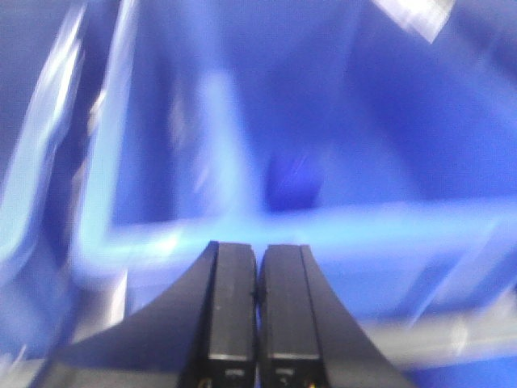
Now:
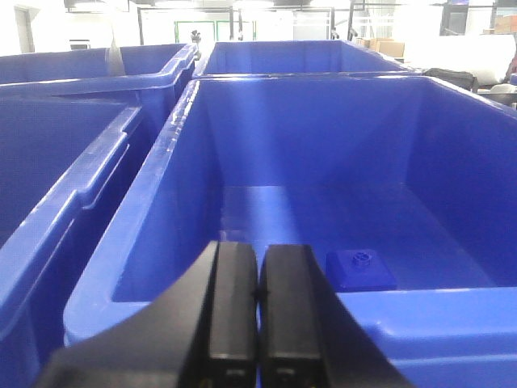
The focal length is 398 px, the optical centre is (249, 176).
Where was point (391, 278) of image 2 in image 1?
[316, 181]
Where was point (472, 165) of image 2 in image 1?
[398, 76]
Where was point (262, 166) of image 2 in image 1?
[211, 59]
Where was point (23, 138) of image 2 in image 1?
out of view
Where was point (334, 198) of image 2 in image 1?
[278, 94]
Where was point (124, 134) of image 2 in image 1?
[78, 42]
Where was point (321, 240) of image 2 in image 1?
[264, 137]
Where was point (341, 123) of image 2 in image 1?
[290, 20]
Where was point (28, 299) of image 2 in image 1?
[36, 221]
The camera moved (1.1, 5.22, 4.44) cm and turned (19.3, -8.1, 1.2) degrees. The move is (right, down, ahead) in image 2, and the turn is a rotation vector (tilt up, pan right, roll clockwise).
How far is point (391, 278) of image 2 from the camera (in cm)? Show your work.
Same point in image 1: (316, 181)
Lens distortion: small
Corrected for the turn = (316, 181) rotated by (-19.3, 8.1, -1.2) degrees = (384, 322)
Parallax in y = 322 - 278 = 44 px
Pixels from centre = 322 - 176 = 146 px
Depth = (focal length * move down - pixels from centre * move ahead) / parallax = (398 * 5.22 - 146 * 4.44) / 44 = (2077.56 - 648.24) / 44 = 1429.32 / 44 = 32.5 cm
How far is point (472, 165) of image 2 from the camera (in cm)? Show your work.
Same point in image 1: (398, 76)
Lens distortion: small
Corrected for the turn = (398, 76) rotated by (-19.3, 8.1, -1.2) degrees = (460, 207)
Parallax in y = 207 - 165 = 42 px
Pixels from centre = 207 - 176 = 31 px
Depth = (focal length * move down - pixels from centre * move ahead) / parallax = (398 * 5.22 - 31 * 4.44) / 42 = (2077.56 - 137.64) / 42 = 1939.92 / 42 = 46.2 cm
